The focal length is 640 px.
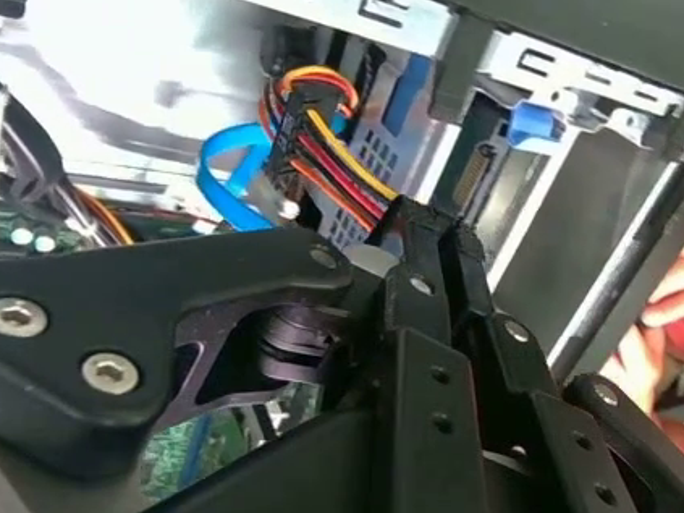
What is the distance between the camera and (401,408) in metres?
0.08

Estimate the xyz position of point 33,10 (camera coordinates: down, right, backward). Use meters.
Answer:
(-0.098, -0.122, -0.265)

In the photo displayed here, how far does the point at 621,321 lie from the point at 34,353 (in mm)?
221

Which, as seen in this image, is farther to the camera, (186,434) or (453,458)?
(186,434)

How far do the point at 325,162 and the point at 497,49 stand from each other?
5.3 cm

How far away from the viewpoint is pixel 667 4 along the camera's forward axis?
0.16 meters

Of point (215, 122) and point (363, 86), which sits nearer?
point (363, 86)

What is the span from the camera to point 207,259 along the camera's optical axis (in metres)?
0.10

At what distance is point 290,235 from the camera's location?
11.3cm

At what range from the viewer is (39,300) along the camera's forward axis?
7.6 centimetres

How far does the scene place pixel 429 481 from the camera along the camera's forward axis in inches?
2.74

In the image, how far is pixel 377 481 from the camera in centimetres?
7.1

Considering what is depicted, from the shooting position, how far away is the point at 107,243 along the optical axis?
251 millimetres

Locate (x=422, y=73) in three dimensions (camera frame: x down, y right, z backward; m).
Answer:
(-0.059, 0.026, -0.210)

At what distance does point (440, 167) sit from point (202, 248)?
0.11m

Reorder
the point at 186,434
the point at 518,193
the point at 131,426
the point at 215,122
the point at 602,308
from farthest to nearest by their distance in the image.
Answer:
the point at 186,434 > the point at 215,122 > the point at 602,308 > the point at 518,193 > the point at 131,426

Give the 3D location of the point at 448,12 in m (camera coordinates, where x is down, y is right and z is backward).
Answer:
(-0.055, 0.024, -0.145)

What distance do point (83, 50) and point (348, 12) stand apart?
185mm

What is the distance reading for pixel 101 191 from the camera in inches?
12.50

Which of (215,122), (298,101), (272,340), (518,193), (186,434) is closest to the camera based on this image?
(272,340)

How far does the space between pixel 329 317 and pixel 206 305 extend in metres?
0.03

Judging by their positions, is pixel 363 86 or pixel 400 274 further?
pixel 363 86

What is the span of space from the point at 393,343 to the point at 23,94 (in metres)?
0.25
